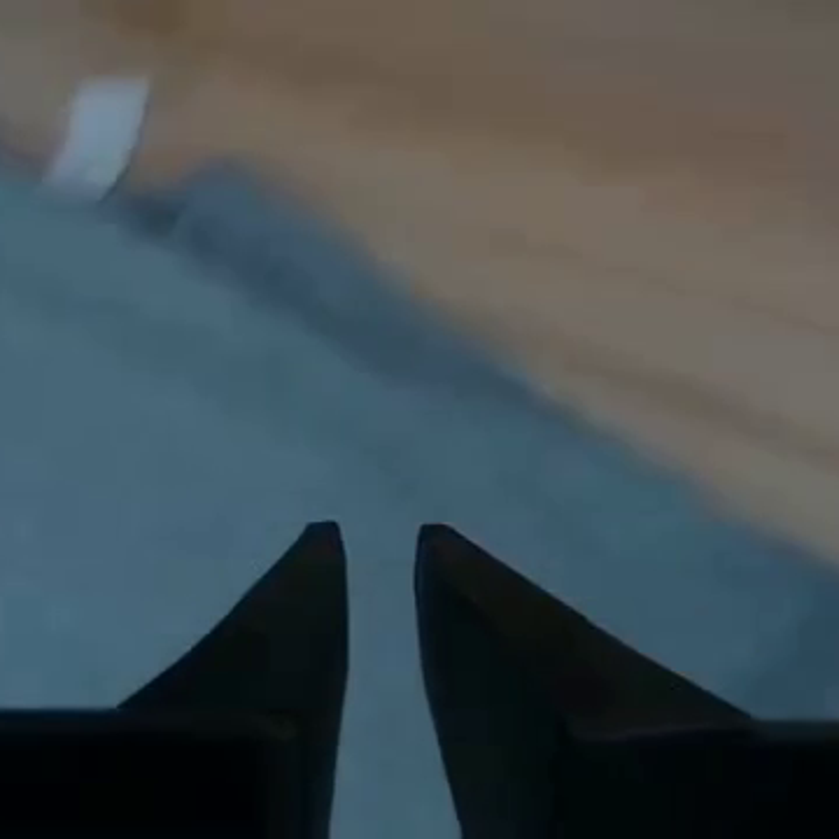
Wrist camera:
lateral/vertical alignment correction for the white tag located at (103,129)
Tell me briefly.
Slide 9.4 cm left and 6.0 cm up.
From the fingertips, how far forward (along the gripper axis) is the white tag located at (103,129)? Tell me briefly.
22.9 cm more.
